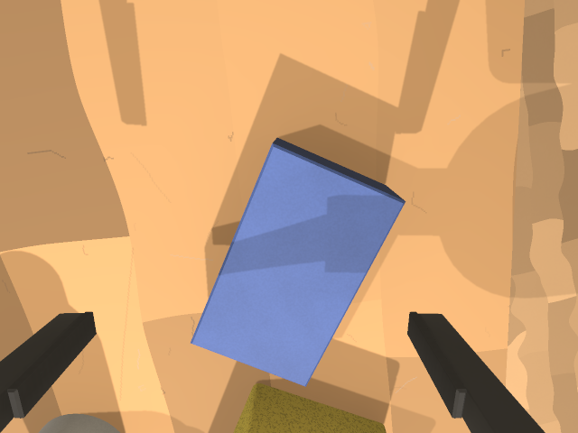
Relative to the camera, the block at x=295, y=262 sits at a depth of 12.1 cm.
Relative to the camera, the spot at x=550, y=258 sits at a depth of 15.0 cm.
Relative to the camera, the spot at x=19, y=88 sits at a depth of 13.6 cm.
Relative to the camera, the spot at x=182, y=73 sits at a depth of 13.3 cm.
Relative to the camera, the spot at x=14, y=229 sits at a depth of 15.1 cm.
